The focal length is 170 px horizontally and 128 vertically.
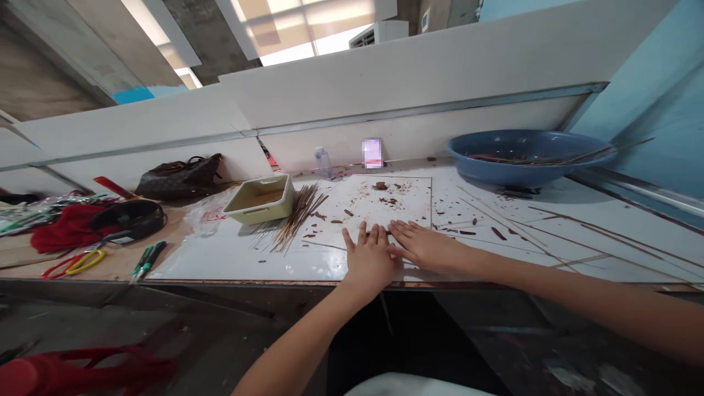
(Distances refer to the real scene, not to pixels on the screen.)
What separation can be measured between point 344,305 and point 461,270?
0.193 metres

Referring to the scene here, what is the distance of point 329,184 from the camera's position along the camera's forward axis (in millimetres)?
733

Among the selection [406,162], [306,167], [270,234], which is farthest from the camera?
[306,167]

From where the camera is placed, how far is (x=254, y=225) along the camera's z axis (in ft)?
1.867

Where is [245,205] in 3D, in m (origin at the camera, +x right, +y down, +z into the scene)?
(-0.403, 0.039, 0.668)

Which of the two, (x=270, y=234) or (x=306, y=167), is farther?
(x=306, y=167)

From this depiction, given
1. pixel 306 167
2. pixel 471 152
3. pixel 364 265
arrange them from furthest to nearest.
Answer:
pixel 306 167 → pixel 471 152 → pixel 364 265

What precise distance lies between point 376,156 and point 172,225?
931 millimetres

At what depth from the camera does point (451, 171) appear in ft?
2.237

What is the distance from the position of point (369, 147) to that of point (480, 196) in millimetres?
476

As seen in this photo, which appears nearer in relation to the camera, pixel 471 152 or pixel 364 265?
pixel 364 265

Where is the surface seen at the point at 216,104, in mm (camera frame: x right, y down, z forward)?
(-520, -491, 674)

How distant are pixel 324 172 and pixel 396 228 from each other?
0.487m

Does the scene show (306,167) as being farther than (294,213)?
Yes

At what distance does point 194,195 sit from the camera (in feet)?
2.643

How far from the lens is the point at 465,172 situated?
61.0cm

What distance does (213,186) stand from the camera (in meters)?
0.876

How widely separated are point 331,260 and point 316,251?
51mm

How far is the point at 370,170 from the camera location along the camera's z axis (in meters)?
0.797

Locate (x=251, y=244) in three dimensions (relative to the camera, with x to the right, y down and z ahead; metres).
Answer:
(-0.277, 0.180, 0.488)

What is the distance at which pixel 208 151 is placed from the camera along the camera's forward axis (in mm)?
881

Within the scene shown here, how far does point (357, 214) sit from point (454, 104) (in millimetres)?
599

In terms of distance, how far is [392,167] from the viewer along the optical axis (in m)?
0.796
